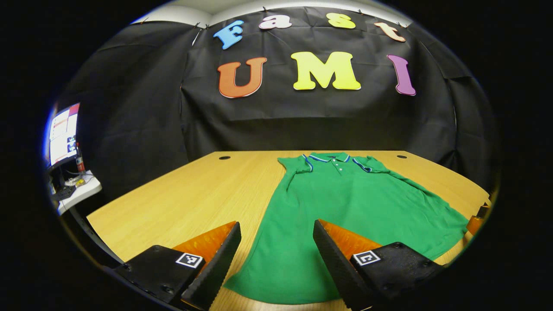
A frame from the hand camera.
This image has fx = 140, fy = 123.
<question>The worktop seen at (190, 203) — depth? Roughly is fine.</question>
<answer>26cm, roughly.</answer>
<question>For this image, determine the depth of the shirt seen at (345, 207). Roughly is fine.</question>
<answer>23cm, roughly.</answer>
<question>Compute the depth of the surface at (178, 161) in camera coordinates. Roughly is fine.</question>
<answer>That's 74cm.</answer>
